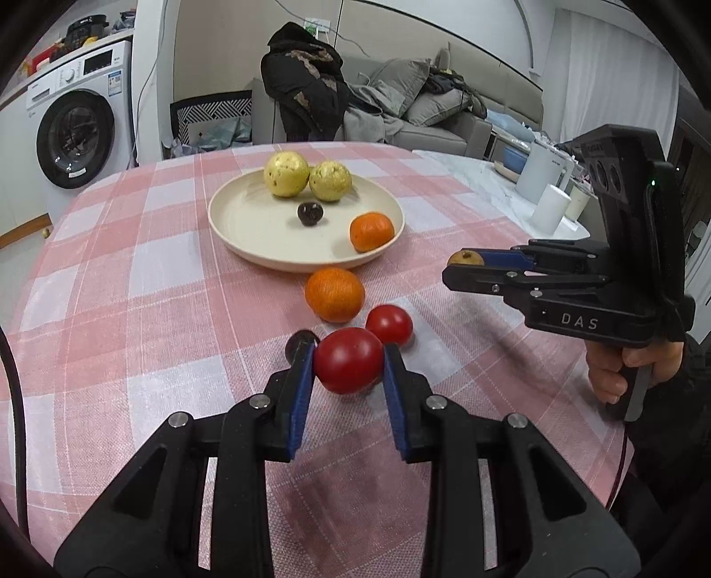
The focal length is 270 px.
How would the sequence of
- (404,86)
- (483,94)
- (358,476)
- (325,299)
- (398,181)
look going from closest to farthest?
(358,476) → (325,299) → (398,181) → (404,86) → (483,94)

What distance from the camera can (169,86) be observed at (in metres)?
1.01

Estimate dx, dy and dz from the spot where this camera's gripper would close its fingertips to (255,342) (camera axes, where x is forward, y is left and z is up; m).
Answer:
(0.040, 0.061, -0.008)

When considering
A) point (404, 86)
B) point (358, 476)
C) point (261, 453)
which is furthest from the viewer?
point (404, 86)

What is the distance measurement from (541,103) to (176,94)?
397.6cm

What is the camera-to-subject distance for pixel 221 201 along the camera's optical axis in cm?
25.6

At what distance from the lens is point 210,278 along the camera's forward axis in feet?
0.67

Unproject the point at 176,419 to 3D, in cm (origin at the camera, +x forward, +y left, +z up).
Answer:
(6.3, 5.3, -4.3)

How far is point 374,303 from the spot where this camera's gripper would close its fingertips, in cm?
8.6

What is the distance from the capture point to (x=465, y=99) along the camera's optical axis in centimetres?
138.9

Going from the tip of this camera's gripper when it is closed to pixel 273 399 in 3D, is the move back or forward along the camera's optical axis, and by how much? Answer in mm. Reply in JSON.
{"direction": "back", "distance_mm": 50}

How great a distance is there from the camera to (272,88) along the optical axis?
0.86 metres

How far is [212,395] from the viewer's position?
137mm

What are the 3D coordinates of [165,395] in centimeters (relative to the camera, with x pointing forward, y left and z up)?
(12.8, 11.2, -7.1)

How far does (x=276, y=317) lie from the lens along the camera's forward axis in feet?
0.62

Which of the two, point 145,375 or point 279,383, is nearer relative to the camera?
point 279,383

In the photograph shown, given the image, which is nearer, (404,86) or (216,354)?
(216,354)

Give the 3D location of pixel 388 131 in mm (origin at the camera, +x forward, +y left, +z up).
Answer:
(1211, -199, 732)

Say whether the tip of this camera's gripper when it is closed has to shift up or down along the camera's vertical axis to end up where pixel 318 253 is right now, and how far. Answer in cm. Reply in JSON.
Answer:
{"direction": "up", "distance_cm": 5.7}

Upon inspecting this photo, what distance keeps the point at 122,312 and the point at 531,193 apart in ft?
3.66

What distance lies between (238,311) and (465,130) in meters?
1.84

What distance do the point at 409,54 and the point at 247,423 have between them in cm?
249.1

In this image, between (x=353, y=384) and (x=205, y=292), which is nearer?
(x=353, y=384)

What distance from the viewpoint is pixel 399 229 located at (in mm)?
252

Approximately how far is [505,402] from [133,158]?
1512 mm

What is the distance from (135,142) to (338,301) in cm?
137.3

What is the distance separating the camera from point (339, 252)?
248 millimetres
